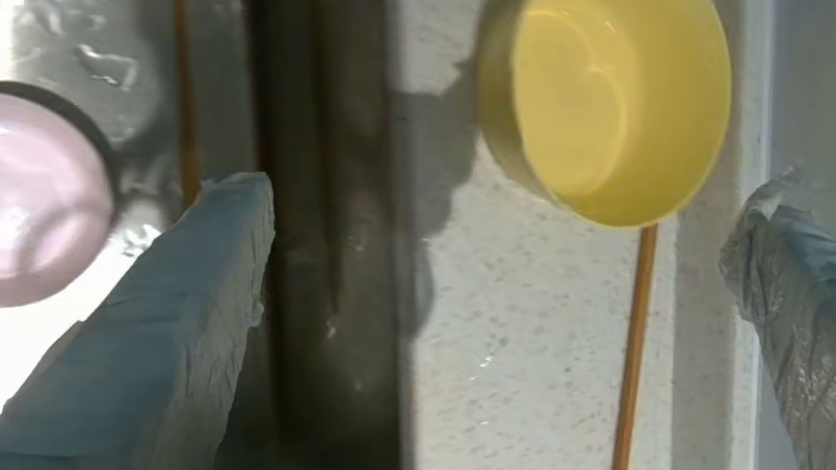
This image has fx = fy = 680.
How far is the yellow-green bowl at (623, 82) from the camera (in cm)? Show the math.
Actual size: about 11.8 cm
Endpoints: (476, 82), (731, 82)
Apparent size = 731 - 476 = 255 px
Distance from the camera = focal length * actual size / apparent size = 680 * 11.8 / 255 = 31.5 cm
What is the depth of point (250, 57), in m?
0.460
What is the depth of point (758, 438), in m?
0.356
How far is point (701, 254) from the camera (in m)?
0.356
